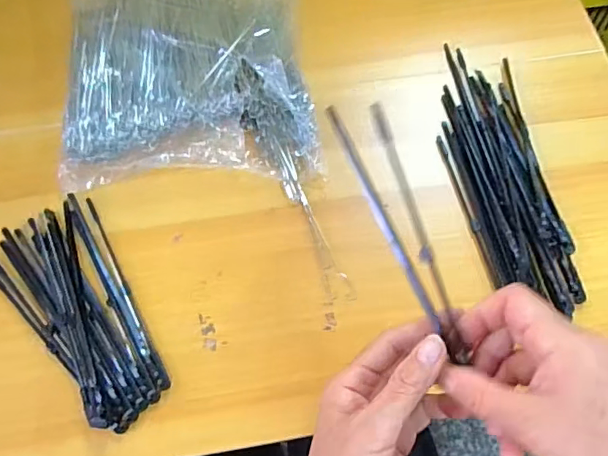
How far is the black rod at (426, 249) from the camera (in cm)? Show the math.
Opposite edges: (375, 103), (464, 365)
True size: about 15.7 cm
Size in the image = sqrt((464 - 375)^2 + (365 - 103)^2) = 277 px
Focal length: about 500 px
Distance from the camera = focal length * true size / size in the image = 500 * 15.7 / 277 = 28.3 cm
